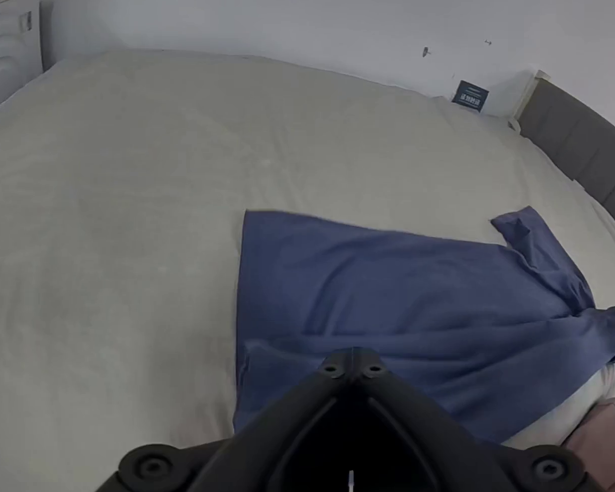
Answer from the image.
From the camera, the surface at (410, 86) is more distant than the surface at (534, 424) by 79 cm.
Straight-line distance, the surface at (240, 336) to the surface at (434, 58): 122 cm.
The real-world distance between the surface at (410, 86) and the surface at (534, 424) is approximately 121 cm.
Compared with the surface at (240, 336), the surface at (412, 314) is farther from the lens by 5 cm.
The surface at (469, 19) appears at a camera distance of 77 cm.
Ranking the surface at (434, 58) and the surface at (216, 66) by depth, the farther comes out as the surface at (434, 58).
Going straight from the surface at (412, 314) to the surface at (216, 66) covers 83 cm.
